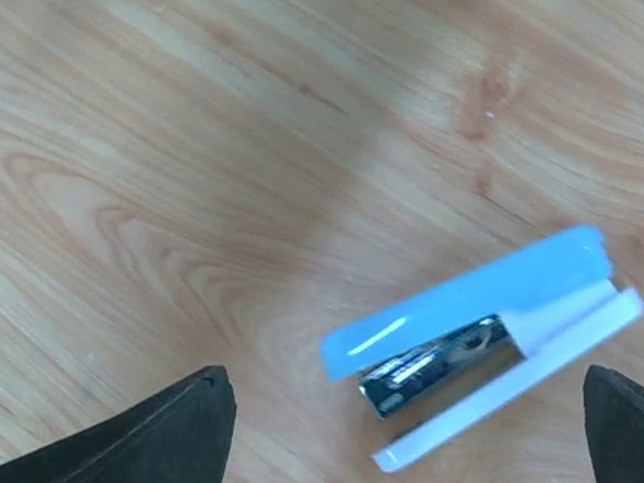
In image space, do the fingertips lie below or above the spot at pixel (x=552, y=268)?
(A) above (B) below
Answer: B
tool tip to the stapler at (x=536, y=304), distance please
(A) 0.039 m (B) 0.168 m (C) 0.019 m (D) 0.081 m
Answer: D
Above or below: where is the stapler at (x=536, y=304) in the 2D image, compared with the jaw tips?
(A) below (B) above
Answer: B
